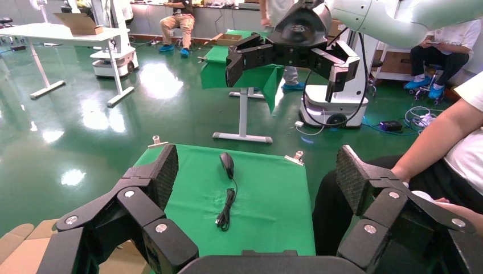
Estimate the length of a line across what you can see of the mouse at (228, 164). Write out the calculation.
Actual size: about 9.1 cm
Opposite edges: (222, 152), (234, 175)
Apparent size = sqrt((234 - 222)^2 + (175 - 152)^2) = 26 px
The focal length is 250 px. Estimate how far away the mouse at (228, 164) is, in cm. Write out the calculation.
Depth = focal length * actual size / apparent size = 250 * 9.1 / 26 = 87.5 cm
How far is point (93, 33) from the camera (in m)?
2.40
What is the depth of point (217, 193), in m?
0.74
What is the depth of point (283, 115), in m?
2.61
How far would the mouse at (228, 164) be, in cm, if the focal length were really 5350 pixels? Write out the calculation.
Depth = focal length * actual size / apparent size = 5350 * 9.1 / 26 = 1872.5 cm
